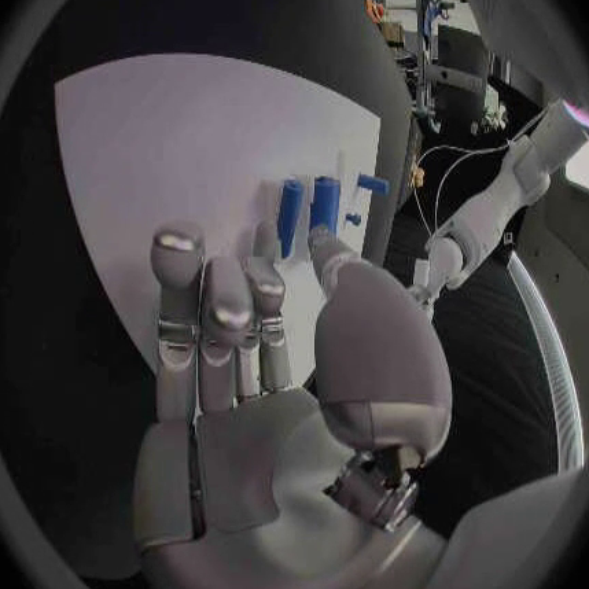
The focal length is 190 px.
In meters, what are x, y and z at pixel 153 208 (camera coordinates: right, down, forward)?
(-0.072, -0.034, 0.073)

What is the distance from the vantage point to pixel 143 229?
2.87 inches

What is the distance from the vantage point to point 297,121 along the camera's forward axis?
0.125 m

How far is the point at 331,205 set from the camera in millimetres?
150

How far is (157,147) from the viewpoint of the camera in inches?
2.49

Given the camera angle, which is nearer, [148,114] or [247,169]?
[148,114]

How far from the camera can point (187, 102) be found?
0.211 feet

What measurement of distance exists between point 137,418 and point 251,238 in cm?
14.6

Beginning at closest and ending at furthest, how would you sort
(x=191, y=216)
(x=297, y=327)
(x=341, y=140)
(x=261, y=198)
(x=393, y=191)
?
(x=191, y=216) < (x=261, y=198) < (x=341, y=140) < (x=297, y=327) < (x=393, y=191)

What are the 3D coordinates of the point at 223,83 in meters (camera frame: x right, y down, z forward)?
(-0.040, -0.095, 0.073)

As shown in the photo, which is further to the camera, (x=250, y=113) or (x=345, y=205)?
(x=345, y=205)

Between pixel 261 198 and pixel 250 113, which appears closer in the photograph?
pixel 250 113

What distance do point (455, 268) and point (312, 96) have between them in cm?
36.5

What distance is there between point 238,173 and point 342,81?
0.161 meters

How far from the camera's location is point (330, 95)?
0.465 feet

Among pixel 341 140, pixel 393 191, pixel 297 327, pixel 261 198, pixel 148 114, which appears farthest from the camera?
pixel 393 191

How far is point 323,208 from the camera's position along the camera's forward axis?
0.494 ft

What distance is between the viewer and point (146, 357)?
0.094 meters

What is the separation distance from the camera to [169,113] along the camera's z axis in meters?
0.060

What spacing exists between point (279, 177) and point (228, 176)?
4.7cm

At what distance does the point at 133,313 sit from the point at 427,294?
479mm

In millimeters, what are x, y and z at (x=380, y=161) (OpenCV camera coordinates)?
(183, -221, 326)
